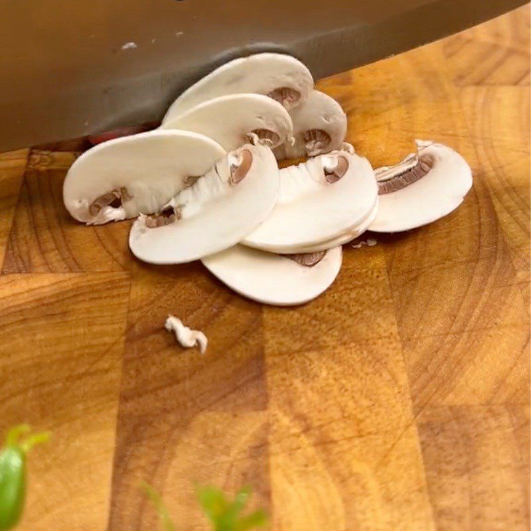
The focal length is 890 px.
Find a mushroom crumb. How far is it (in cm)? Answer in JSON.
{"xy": [186, 334], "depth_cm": 24.5}
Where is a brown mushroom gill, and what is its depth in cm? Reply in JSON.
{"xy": [403, 176], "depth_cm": 27.3}
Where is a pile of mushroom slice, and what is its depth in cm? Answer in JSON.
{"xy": [249, 189], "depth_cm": 25.6}
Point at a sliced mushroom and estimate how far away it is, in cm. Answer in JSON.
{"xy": [136, 174], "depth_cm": 26.6}
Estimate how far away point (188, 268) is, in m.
0.261
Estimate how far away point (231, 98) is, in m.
0.264
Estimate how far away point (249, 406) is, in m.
0.235
